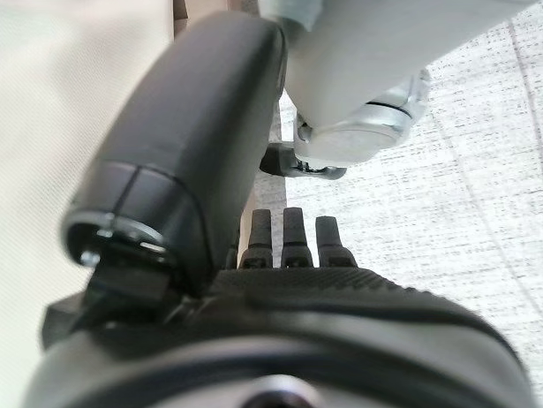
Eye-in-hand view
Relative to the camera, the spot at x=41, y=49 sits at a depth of 0.29 m.
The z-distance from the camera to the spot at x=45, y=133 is 0.28 m.
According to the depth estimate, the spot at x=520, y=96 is 0.51 m from the camera.
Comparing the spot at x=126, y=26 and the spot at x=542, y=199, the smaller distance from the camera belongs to the spot at x=126, y=26.
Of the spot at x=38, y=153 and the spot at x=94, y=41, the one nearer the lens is the spot at x=38, y=153.
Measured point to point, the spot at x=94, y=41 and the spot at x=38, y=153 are 0.16 m apart.
